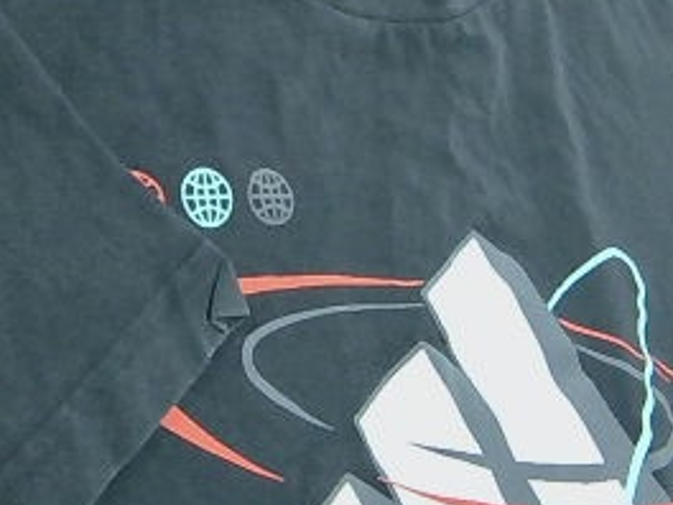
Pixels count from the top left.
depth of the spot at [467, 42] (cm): 42.0
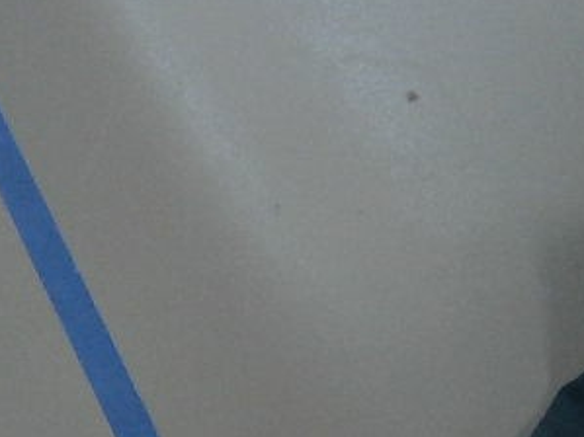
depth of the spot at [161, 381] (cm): 23.3
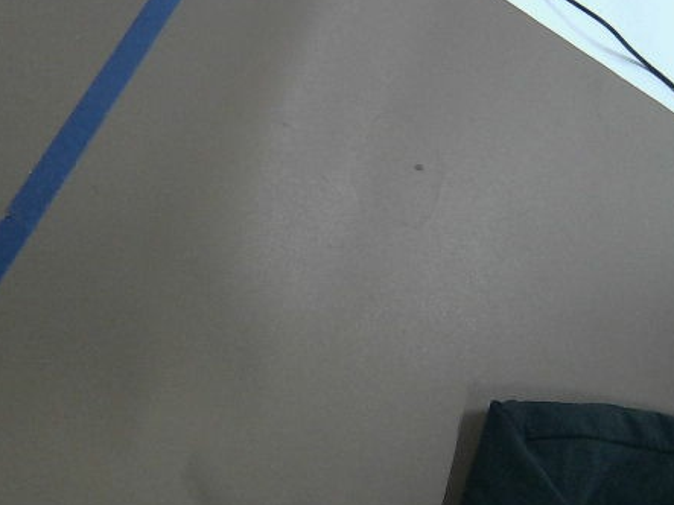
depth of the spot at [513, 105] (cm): 33.0
